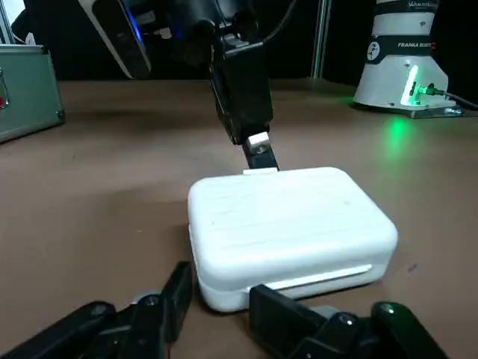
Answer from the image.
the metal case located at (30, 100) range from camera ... 0.416 metres
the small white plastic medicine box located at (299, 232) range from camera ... 0.144 metres
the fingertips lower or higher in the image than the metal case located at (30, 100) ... Lower
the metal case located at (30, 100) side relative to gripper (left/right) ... Left
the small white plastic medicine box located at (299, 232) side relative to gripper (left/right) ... Right
